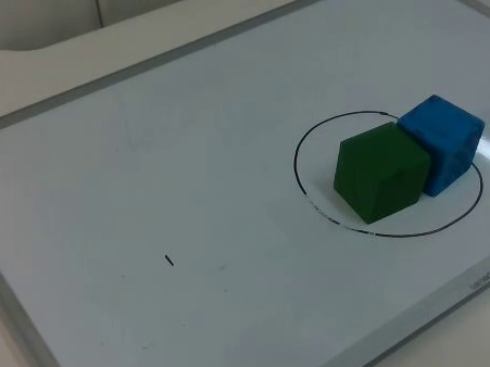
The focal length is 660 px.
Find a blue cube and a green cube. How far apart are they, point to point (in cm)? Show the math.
Blue cube: at (447, 140), depth ≈ 50.4 cm
Green cube: at (381, 173), depth ≈ 48.4 cm
Gap in the image plane ≈ 5.9 cm
Depth gap = 50.4 − 48.4 = 2.0 cm
Distance = √(gap in the image plane² + depth gap²) = √(5.9² + 2.0²) = 6.2 cm
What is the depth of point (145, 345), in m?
0.451
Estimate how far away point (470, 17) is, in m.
0.710
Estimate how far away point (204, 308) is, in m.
0.470
